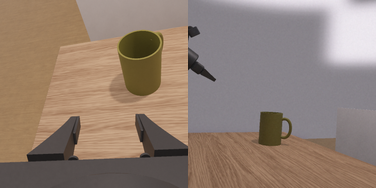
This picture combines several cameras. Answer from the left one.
What's the depth of the mug at pixel (x=143, y=69) in this frame? Roughly is fine. Don't use digits.
=> thirty-two centimetres
At what distance from the camera does point (x=66, y=74) appear? Roughly is fine. Don't use digits.
=> forty-nine centimetres
the camera and point (x=77, y=37) more than 140 centimetres apart? True or false?
=> true
What's the z-distance of point (x=108, y=14) from the camera? Roughly is fine. Don't use digits.
=> eighty-four centimetres
Is point (x=41, y=72) nearer to the point the photo was taken from than point (x=56, y=90)? True or false?
=> false
I'd like the distance from the camera to point (x=6, y=58). Roughly is fine. Don't use digits.
=> two hundred thirty-seven centimetres
Compute the depth of point (x=25, y=130) in camera coordinates. Roughly is fine. Don't use digits.
=> one hundred sixty-three centimetres
